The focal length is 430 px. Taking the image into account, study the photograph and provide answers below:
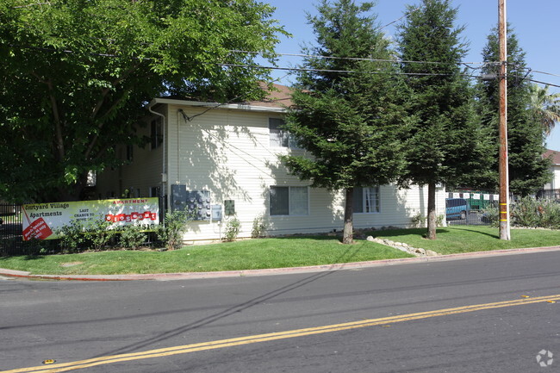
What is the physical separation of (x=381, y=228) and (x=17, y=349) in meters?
17.2

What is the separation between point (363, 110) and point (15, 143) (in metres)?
12.1

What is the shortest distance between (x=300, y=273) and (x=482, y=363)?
276 inches

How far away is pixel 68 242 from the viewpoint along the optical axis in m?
14.0

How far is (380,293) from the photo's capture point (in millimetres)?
8172

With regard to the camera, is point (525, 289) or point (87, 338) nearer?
point (87, 338)

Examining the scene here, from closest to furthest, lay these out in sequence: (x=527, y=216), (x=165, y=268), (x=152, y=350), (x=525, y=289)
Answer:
(x=152, y=350) → (x=525, y=289) → (x=165, y=268) → (x=527, y=216)

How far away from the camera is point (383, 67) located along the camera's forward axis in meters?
14.1

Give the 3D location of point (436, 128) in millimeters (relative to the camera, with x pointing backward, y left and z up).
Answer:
(-14945, -5488, 2026)

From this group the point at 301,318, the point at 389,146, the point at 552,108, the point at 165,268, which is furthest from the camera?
the point at 552,108

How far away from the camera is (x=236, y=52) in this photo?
1373 centimetres

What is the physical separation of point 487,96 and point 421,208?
7.42 m

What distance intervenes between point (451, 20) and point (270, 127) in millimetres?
7985

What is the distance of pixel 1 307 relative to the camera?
7535mm

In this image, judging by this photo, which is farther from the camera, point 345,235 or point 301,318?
point 345,235

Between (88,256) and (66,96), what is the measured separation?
567cm

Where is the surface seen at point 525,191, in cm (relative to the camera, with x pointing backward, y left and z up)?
(-2400, -1381, -29)

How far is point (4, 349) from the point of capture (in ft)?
16.9

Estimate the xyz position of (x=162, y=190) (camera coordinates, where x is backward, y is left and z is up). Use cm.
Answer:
(-1642, 454, -17)

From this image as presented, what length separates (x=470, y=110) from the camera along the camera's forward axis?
50.5 ft

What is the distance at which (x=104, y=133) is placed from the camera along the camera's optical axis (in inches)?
642

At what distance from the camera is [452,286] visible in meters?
8.74

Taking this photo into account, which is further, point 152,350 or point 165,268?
point 165,268
